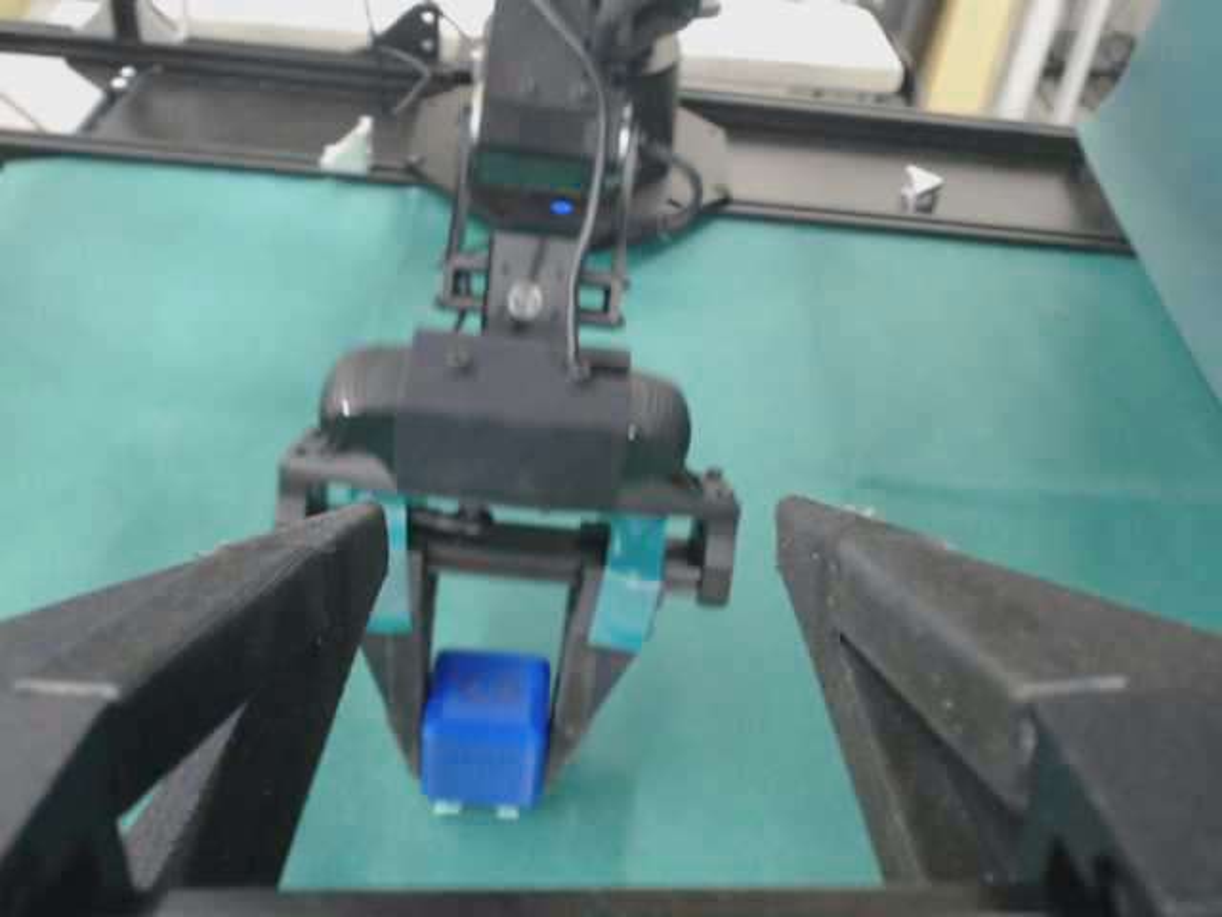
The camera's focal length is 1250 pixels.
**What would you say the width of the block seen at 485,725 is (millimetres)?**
36 millimetres

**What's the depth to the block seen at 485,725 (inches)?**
14.0 inches

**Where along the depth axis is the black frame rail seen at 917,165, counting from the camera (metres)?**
0.827 metres

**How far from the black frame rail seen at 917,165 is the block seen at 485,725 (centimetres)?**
59.9 centimetres

